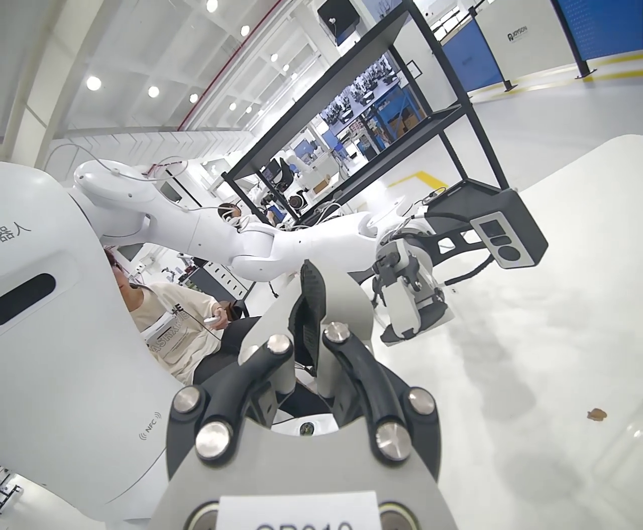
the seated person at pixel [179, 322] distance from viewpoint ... 94.3 cm
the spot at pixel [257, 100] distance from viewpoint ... 455.1 cm
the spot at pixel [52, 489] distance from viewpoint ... 26.5 cm
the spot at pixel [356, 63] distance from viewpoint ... 78.2 cm
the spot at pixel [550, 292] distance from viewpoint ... 28.1 cm
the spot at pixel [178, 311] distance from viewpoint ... 95.0 cm
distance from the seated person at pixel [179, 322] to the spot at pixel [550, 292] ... 105.2 cm
